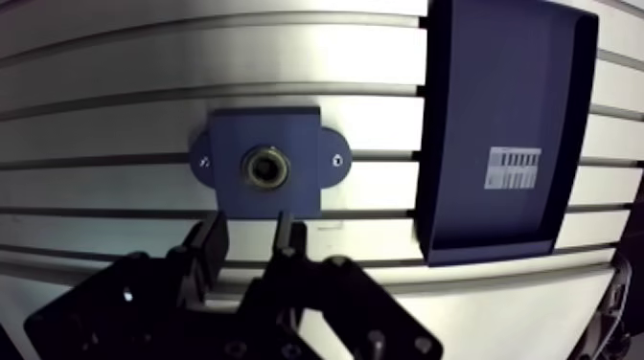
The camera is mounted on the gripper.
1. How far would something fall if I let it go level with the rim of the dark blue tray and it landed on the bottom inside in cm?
2.4
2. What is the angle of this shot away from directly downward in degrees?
24
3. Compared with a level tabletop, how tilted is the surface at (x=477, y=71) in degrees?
1
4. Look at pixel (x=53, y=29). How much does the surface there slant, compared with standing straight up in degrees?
90
